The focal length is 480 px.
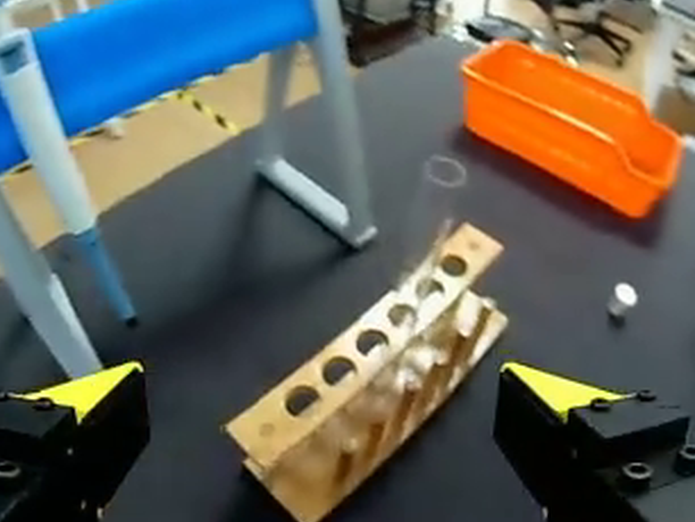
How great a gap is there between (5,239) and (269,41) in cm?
22.7

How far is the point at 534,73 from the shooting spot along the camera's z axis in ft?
2.026

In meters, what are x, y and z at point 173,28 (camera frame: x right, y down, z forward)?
(-0.111, -0.146, 0.267)

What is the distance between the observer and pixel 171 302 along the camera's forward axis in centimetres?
42.5

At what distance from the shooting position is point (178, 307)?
42.3 cm

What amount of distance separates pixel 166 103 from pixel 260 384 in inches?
79.09

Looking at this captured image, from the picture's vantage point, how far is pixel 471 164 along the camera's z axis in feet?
1.880

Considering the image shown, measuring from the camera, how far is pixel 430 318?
0.323m

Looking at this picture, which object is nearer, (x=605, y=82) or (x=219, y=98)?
(x=605, y=82)

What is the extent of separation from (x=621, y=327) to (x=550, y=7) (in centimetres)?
183.7

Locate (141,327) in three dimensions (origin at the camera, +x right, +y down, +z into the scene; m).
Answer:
(-0.182, 0.064, 0.404)

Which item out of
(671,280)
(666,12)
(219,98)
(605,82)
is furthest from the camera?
(219,98)

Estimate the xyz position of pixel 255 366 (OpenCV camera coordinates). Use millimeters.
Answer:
(-75, 89, 389)

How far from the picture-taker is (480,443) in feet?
1.149

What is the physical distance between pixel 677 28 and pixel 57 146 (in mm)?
1867

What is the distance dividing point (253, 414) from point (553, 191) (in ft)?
1.447

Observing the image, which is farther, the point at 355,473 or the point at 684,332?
the point at 684,332

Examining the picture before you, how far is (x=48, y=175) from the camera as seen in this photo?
0.226 metres

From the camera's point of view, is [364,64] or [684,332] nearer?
[684,332]

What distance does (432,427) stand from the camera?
1.178 feet

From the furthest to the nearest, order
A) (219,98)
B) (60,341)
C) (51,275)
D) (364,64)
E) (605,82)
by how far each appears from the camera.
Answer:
1. (364,64)
2. (219,98)
3. (605,82)
4. (51,275)
5. (60,341)

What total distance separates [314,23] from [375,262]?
0.755 ft

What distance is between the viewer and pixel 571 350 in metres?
0.404
